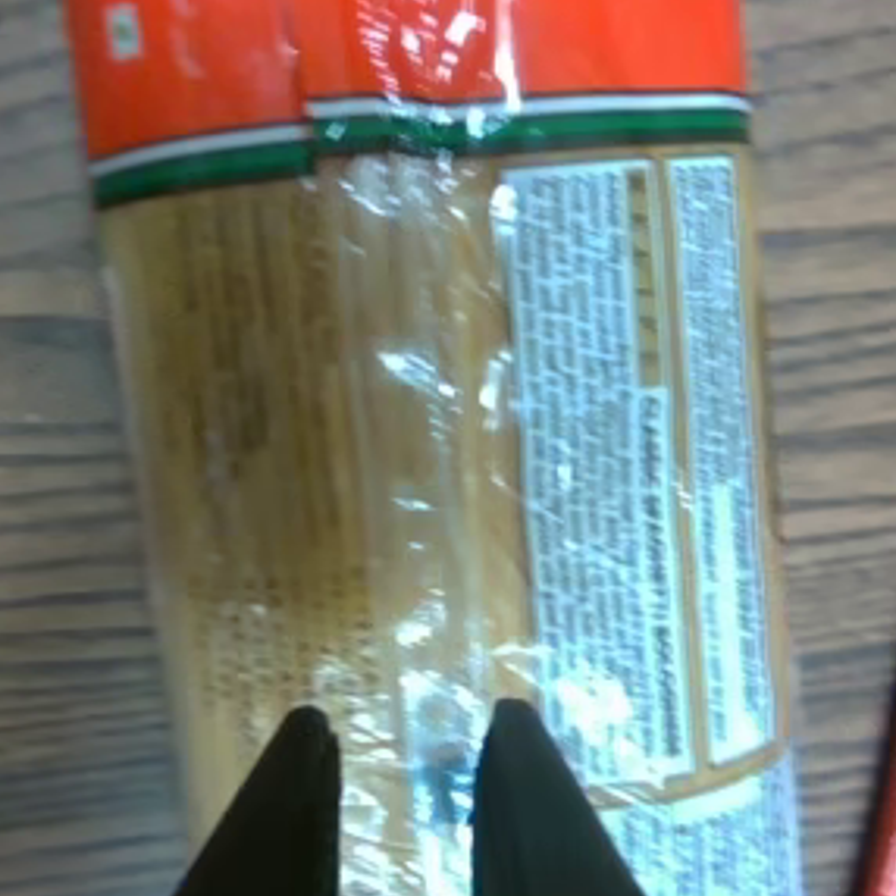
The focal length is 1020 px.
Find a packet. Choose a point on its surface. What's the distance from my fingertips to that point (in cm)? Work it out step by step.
Where the fingertips would meet: pixel (382, 761), depth ≈ 9.5 cm
Packet: pixel (405, 26), depth ≈ 10.7 cm
Ahead = object depth - fingertip depth = 10.7 - 9.5 = 1.2 cm
Right of the fingertips ≈ 0.2 cm
Down from the fingertips ≈ -7.3 cm
Straight-line distance = √(ahead² + right² + down²) = √(1.2² + 0.2² + (-7.3)²) = 7.4 cm
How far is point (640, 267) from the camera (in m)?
0.116
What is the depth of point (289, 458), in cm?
11.4
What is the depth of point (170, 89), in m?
0.111
